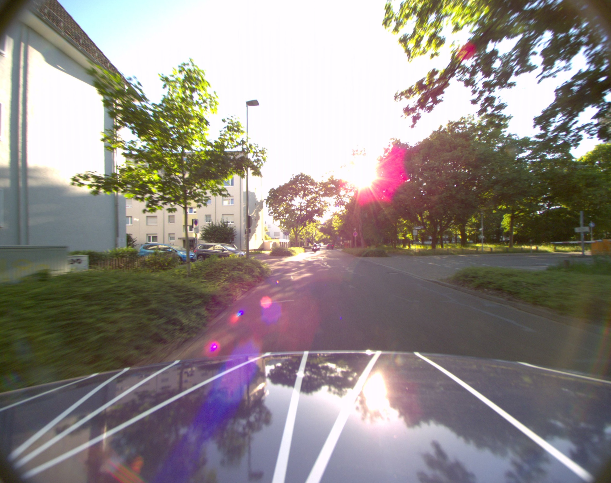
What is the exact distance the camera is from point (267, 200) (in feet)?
121

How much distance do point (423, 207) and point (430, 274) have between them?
12.4 meters

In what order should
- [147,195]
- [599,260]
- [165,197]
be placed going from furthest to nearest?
[599,260], [165,197], [147,195]

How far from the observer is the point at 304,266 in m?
14.7

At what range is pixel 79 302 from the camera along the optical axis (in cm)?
299

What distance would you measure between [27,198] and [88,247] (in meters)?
2.87

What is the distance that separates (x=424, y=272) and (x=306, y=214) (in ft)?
97.8

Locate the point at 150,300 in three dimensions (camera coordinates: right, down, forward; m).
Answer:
(-2.71, 0.98, 3.72)

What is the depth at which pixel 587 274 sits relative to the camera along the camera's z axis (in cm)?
823

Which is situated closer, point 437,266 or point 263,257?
point 437,266

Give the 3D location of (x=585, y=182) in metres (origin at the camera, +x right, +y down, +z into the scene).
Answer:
(23.42, -5.14, 18.03)

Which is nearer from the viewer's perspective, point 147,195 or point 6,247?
point 147,195

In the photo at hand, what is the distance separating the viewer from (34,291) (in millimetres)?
3276

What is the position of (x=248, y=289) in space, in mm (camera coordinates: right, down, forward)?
(-2021, 1604, 7502)

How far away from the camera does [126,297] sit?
3.41 meters

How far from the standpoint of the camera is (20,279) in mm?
3216

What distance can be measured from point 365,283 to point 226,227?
2410 cm

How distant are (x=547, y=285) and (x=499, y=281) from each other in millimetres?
1022

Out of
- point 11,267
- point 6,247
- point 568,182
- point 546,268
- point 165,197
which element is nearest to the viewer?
point 11,267

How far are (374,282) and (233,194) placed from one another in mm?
27864

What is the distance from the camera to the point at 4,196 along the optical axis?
7.67 m

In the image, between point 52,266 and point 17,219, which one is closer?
point 52,266

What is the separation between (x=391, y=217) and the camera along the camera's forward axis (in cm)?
2322
